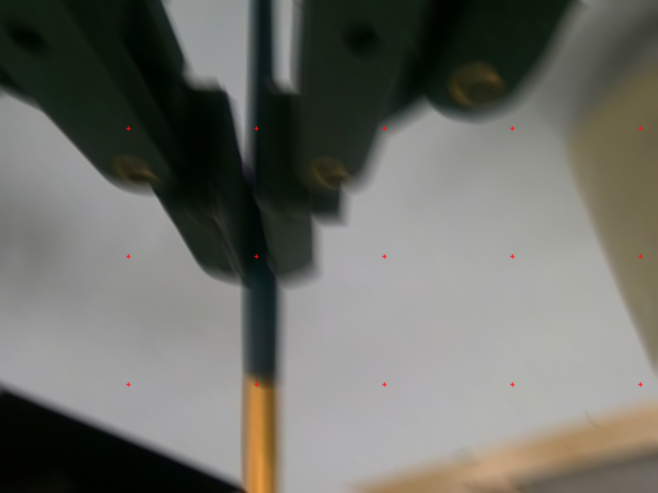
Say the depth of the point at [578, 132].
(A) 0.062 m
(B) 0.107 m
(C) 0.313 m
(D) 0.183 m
(D) 0.183 m
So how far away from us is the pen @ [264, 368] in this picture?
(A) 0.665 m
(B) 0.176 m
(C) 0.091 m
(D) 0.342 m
(C) 0.091 m
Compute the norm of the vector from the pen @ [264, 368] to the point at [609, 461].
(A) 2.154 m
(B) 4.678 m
(A) 2.154 m
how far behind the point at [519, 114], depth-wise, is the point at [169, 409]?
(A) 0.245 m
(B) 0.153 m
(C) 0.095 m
(A) 0.245 m
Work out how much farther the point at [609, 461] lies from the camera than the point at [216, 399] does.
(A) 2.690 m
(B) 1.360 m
(B) 1.360 m
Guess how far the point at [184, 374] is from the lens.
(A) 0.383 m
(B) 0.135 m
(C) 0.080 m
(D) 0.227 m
(A) 0.383 m
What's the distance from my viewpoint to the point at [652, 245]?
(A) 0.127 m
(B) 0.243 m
(A) 0.127 m
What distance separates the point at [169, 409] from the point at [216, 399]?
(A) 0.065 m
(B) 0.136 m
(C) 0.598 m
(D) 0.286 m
(A) 0.065 m
